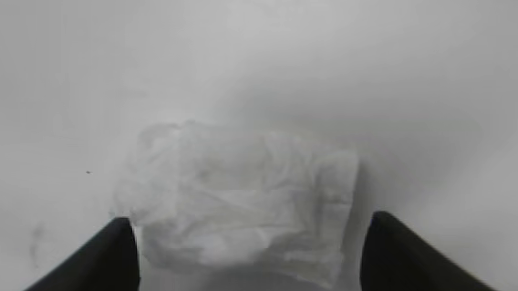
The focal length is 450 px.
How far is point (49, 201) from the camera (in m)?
0.158
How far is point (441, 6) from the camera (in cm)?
13.1
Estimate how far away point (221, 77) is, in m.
0.143
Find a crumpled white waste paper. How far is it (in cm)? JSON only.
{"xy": [241, 197], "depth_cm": 13.1}
